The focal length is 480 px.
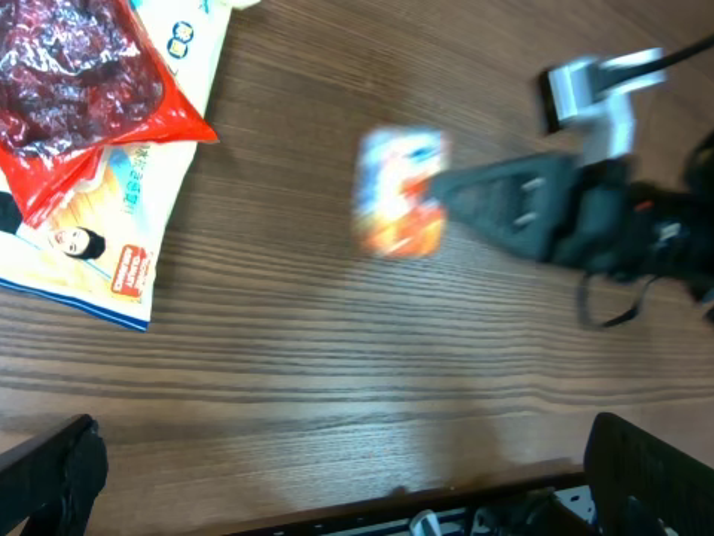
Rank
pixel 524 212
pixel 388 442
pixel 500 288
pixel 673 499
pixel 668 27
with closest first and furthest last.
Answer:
pixel 673 499 → pixel 524 212 → pixel 388 442 → pixel 500 288 → pixel 668 27

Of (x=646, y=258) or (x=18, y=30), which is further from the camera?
(x=646, y=258)

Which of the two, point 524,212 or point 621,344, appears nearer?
point 524,212

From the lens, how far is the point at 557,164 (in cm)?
27.1

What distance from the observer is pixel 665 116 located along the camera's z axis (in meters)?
0.533

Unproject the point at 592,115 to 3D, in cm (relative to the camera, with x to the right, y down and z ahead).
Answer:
(13.9, -9.0, 28.7)

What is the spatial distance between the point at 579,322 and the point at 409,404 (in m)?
0.223

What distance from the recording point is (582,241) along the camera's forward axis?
0.266 metres

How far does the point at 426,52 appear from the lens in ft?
1.234

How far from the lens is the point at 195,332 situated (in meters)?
0.329

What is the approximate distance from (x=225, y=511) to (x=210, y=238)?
0.210 metres

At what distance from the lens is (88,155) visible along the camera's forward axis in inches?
9.02

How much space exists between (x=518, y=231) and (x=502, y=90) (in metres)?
0.199

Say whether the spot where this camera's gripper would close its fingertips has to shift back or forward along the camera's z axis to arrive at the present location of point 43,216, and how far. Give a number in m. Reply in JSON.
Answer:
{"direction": "forward", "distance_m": 0.135}

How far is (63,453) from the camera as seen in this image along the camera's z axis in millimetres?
81

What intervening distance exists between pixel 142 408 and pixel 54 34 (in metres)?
0.228

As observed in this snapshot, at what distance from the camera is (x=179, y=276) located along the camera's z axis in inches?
12.49

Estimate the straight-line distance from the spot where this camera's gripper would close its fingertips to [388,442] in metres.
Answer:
0.357

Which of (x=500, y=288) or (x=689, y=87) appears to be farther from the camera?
(x=689, y=87)

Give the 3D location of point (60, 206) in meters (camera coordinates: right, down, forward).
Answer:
(-0.149, -0.031, 0.236)

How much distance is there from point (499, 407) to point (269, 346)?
0.850 ft

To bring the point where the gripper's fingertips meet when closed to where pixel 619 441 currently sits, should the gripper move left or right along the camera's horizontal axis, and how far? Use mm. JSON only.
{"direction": "right", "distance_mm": 50}

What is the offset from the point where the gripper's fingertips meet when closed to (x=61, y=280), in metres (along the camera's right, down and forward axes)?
(-0.152, -0.027, 0.153)

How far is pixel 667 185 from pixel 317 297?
442 millimetres

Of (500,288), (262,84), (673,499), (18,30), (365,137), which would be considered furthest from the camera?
(500,288)

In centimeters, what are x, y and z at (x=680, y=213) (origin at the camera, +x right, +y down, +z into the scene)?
(18.5, -3.1, 27.9)

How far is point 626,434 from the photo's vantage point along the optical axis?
0.273ft
